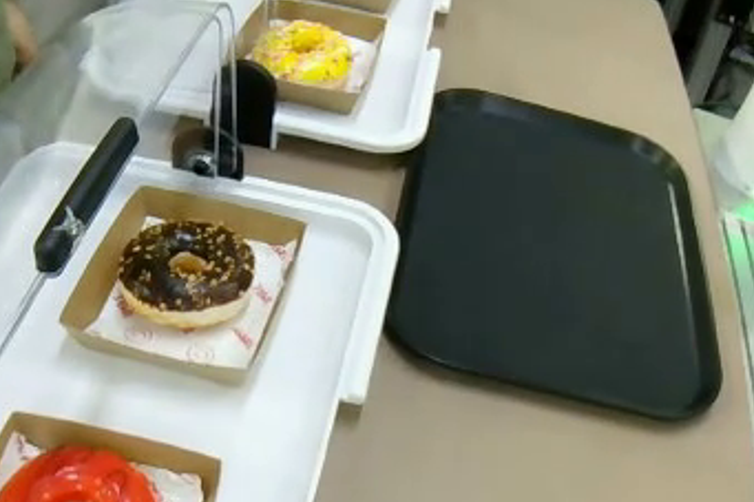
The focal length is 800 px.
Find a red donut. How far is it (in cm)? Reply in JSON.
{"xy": [93, 480], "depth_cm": 42.4}
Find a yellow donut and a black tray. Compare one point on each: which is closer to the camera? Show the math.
Yellow donut: pixel (308, 54), depth ≈ 71.4 cm
Black tray: pixel (549, 275), depth ≈ 60.2 cm
Compare the depths: 60.2 < 71.4
Closer: black tray
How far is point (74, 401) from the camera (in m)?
0.492
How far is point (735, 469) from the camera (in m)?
0.499
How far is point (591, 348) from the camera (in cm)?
56.0
